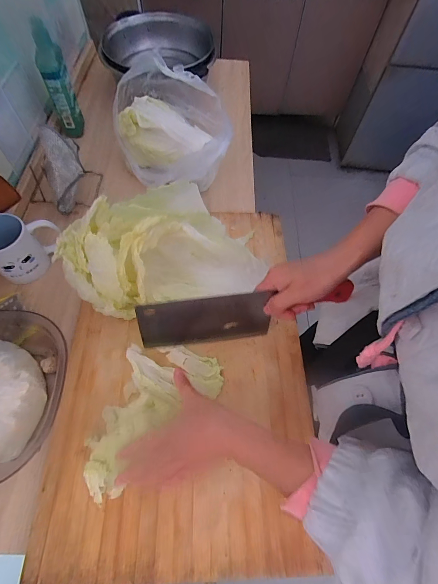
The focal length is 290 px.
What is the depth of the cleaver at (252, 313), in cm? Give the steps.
Endpoints: (137, 324), (349, 298)
Actual size ≈ 27.5 cm
Apparent size = √((349 - 137)² + (324 - 298)²) = 214 px
Depth = focal length · actual size / apparent size = 290 · 27.5 / 214 = 37.3 cm
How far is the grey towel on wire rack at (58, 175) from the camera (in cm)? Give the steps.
Endpoints: (45, 124), (69, 214)
Actual size ≈ 18.2 cm
Apparent size = √((69 - 45)² + (214 - 124)²) = 93 px
Depth = focal length · actual size / apparent size = 290 · 18.2 / 93 = 56.8 cm
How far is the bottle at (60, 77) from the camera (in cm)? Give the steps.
Endpoints: (35, 16), (75, 138)
Actual size ≈ 27.8 cm
Apparent size = √((75 - 35)² + (138 - 16)²) = 128 px
Depth = focal length · actual size / apparent size = 290 · 27.8 / 128 = 63.0 cm
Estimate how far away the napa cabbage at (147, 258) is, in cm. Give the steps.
Endpoints: (66, 281), (244, 240)
Actual size ≈ 28.0 cm
Apparent size = √((244 - 66)² + (281 - 240)²) = 183 px
Depth = focal length · actual size / apparent size = 290 · 28.0 / 183 = 44.4 cm
